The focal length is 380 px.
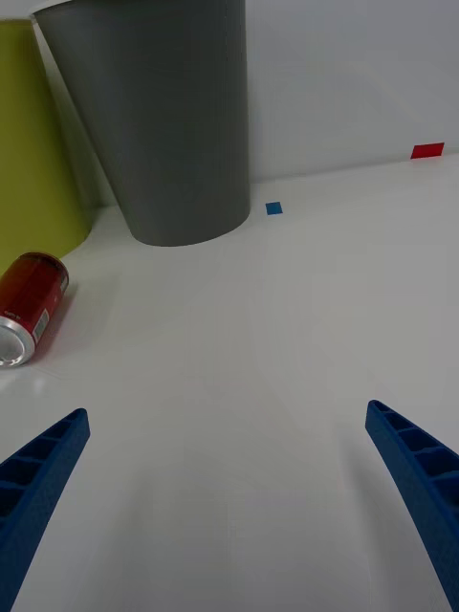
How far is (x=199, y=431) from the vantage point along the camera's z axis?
22.8cm

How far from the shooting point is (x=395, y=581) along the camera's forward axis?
0.155 meters

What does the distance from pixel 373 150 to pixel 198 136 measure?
30.9cm

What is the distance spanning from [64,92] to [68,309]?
0.291 m

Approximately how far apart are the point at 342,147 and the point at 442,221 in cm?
21.2

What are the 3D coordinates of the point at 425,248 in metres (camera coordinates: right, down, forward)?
(0.188, -0.056, 0.356)

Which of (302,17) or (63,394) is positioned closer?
(63,394)

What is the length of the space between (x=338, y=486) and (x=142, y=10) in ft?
1.159

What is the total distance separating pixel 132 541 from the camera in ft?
0.598

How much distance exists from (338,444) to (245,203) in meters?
0.318

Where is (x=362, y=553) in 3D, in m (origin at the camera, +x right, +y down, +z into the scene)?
(0.060, 0.109, 0.165)

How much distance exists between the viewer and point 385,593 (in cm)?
15.3

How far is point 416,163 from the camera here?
539 millimetres

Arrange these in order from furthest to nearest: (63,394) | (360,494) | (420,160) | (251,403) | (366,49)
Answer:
(420,160), (366,49), (63,394), (251,403), (360,494)

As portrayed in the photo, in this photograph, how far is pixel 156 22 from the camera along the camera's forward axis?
291 mm

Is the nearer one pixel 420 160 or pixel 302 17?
pixel 302 17

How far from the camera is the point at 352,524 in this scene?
0.175m

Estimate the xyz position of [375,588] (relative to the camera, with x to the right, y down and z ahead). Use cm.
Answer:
(6.1, 11.7, 15.4)

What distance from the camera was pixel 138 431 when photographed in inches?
9.20

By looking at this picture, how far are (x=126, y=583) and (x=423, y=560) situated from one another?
0.131 m

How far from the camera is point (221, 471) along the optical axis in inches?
8.08

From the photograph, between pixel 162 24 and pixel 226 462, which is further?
pixel 162 24

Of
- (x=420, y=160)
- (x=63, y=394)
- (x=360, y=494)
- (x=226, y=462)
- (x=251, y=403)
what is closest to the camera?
(x=360, y=494)
